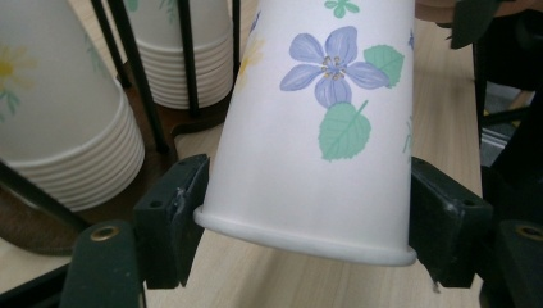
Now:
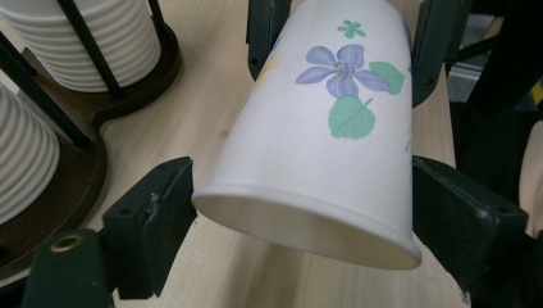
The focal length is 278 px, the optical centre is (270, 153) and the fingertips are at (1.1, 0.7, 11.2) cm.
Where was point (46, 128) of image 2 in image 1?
[140, 133]
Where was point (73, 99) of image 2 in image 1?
[159, 112]
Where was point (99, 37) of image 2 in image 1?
[198, 67]
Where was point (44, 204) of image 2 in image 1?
[128, 196]
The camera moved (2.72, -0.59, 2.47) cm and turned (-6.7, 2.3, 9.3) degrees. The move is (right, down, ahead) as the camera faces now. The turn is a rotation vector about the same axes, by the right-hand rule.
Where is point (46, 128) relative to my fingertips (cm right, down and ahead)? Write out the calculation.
Same point in image 1: (140, 133)
Lens distortion: small
With the camera's turn undone = (140, 133) rotated by (6.7, -2.3, -9.3) degrees = (120, 122)
Shift in x = 120 - 46 = 74 px
Pixels from centre = 120 - 270 = -150 px
Depth = (focal length * move right - pixels from centre * move ahead) / shift = (278 * 2.72 - (-150) * 2.47) / 74 = (756.16 - (-370.5)) / 74 = 1126.66 / 74 = 15.2 cm
Right of the camera ~ -12.4 cm
Down from the camera ~ -1.4 cm
From the fingertips = (right, down, depth) - fingertips = (-12.4, -1.4, 15.2) - (1.1, 0.7, 11.2) = (-13.5, -2.1, 4.0) cm
Between the fingers? no
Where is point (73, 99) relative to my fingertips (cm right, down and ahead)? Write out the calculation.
Same point in image 1: (159, 112)
Lens distortion: small
With the camera's turn undone = (159, 112) rotated by (6.7, -2.3, -9.3) degrees = (135, 98)
Shift in x = 135 - 73 = 62 px
Pixels from centre = 135 - 270 = -135 px
Depth = (focal length * move right - pixels from centre * move ahead) / shift = (278 * 2.72 - (-135) * 2.47) / 62 = (756.16 - (-333.45)) / 62 = 1089.61 / 62 = 17.6 cm
Right of the camera ~ -12.6 cm
Down from the camera ~ -3.5 cm
From the fingertips = (right, down, depth) - fingertips = (-12.6, -3.5, 17.6) - (1.1, 0.7, 11.2) = (-13.7, -4.2, 6.4) cm
Between the fingers? no
